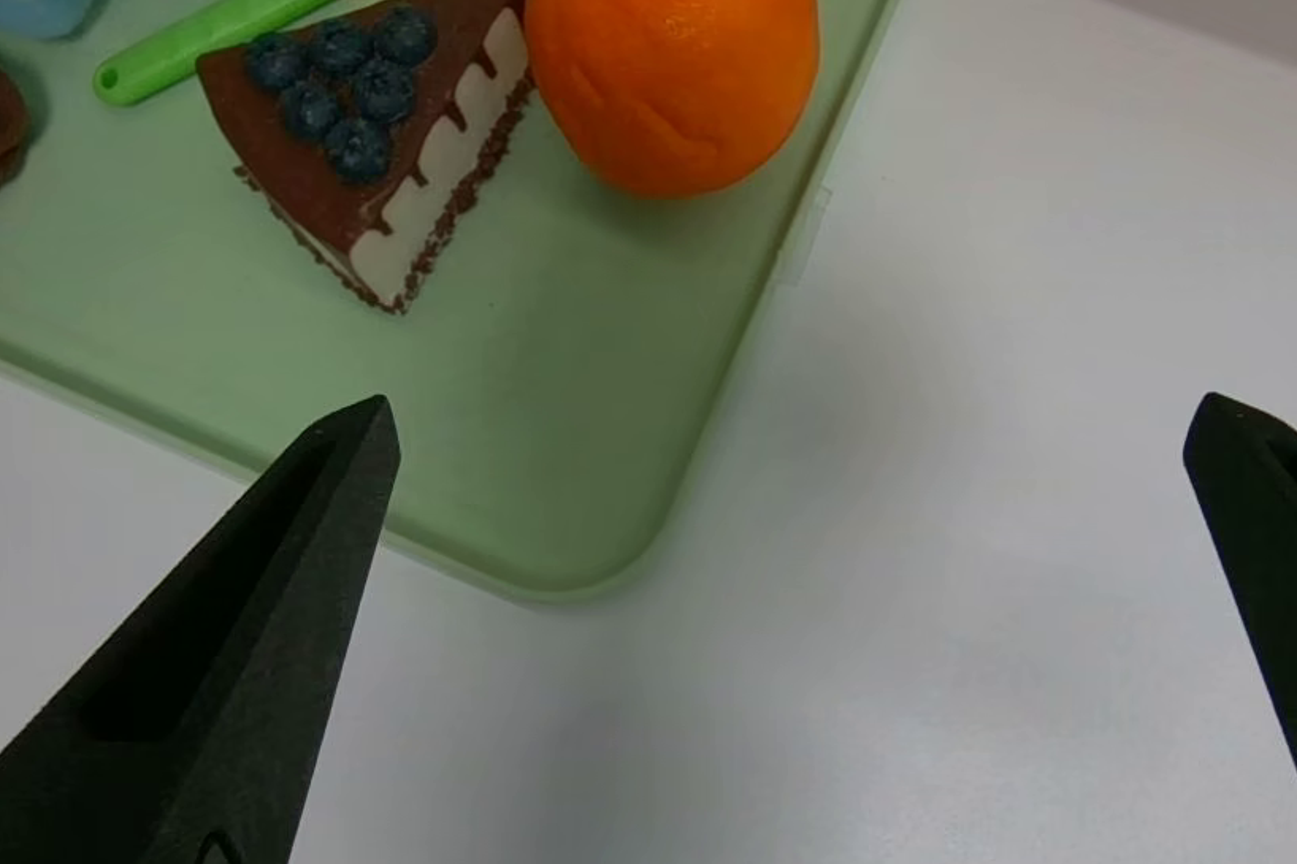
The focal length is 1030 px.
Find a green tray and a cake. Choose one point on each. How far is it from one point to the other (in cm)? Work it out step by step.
Green tray: pixel (124, 286), depth: about 30.0 cm
Cake: pixel (363, 103), depth: about 25.2 cm
Offset in the image plane: about 9.3 cm
Depth offset = 30.0 - 25.2 = 4.8 cm
Distance = sqrt(offset in the image plane^2 + depth offset^2) = sqrt(9.3^2 + 4.8^2) = 10.5 cm
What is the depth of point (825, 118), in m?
0.299
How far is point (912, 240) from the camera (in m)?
0.294
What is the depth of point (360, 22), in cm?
26.1
